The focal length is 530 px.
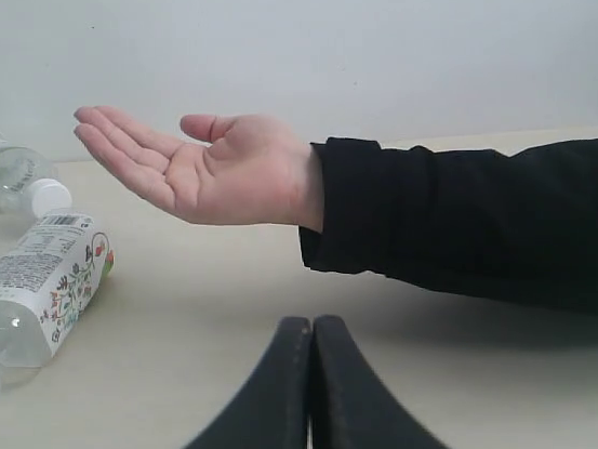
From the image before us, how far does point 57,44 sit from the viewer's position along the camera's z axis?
2.046 feet

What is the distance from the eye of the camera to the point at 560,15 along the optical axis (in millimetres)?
619

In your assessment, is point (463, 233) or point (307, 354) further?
point (463, 233)

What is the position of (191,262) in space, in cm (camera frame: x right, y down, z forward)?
(-9.8, 3.4, 49.1)

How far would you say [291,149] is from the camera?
0.319 m

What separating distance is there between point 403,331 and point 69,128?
506 millimetres

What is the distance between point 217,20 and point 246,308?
357 millimetres

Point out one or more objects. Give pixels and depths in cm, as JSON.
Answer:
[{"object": "barcode bottle", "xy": [41, 284], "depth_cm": 37.5}]

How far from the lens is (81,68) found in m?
0.639

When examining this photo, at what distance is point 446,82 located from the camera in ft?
2.164

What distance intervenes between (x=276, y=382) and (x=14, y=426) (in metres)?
0.329

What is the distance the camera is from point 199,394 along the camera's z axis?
361mm

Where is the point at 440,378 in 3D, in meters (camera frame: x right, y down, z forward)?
(0.095, 0.103, 0.362)

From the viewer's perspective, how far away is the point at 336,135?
695 mm

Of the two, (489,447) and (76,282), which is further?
(76,282)

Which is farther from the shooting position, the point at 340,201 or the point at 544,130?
the point at 544,130

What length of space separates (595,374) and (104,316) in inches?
14.21

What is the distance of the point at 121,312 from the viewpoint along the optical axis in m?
0.436
